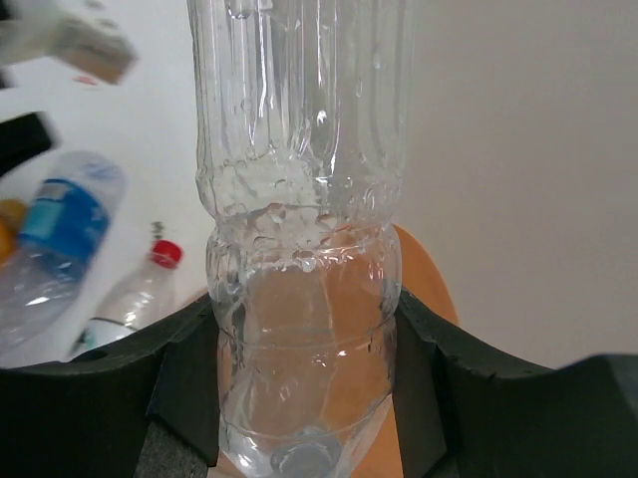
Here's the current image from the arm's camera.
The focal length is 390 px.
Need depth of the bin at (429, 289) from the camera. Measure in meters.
0.411
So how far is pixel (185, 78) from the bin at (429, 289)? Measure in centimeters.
42.4
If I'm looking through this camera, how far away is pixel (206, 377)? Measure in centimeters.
10.1
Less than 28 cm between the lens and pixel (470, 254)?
No.
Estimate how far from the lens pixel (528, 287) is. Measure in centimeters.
56.9
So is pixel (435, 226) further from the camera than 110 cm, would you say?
No.
